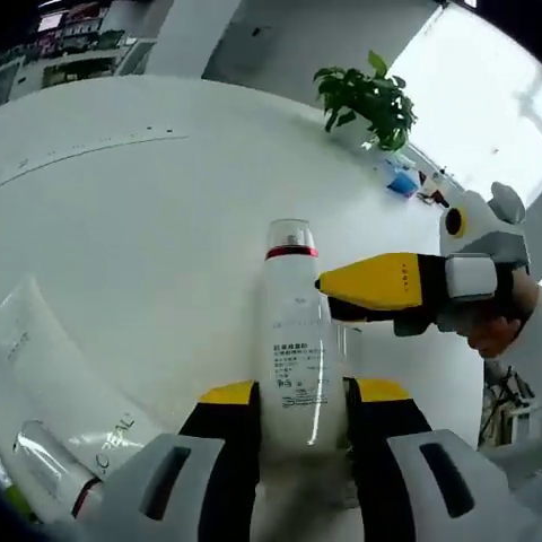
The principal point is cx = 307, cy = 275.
pos of the white bottle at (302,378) relative to cam, x right, y up, z backward, in metres
Answer:
(-0.001, -0.044, -0.091)
What are the coordinates, in metres, of the potted plant in a camera-centered frame with axes x right, y up, z backward?
Answer:
(0.174, 0.509, -0.586)
